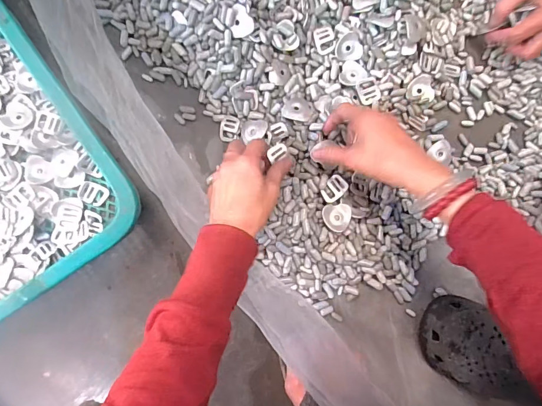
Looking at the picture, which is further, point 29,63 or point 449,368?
point 449,368

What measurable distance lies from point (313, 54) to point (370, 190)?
0.634ft

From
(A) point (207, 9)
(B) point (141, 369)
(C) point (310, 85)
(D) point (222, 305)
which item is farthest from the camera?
(C) point (310, 85)

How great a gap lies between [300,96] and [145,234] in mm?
264

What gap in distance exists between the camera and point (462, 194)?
1.039 ft

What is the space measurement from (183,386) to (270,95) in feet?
1.109

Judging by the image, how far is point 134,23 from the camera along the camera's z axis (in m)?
0.471

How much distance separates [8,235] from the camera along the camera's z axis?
439 mm

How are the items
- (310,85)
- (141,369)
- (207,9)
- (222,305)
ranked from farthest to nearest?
(310,85)
(207,9)
(222,305)
(141,369)

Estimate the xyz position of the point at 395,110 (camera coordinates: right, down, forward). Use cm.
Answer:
(16.4, -12.1, 49.3)

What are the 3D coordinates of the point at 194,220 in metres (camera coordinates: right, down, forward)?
(-0.082, 0.019, 0.403)

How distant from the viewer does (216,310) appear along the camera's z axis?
1.059 feet

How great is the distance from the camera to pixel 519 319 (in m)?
0.286

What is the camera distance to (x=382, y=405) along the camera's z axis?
42.1 cm

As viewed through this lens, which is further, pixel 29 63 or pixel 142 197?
pixel 142 197

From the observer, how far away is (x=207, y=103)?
1.577 feet

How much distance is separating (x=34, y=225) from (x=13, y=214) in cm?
2.5

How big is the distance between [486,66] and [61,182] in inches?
22.47

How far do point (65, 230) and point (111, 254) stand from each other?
0.060m

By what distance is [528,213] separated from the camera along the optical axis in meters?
0.470

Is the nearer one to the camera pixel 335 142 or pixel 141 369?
pixel 141 369

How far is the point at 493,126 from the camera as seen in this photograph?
1.652 feet

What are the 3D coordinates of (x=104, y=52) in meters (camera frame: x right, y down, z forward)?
(-0.179, -0.162, 0.403)
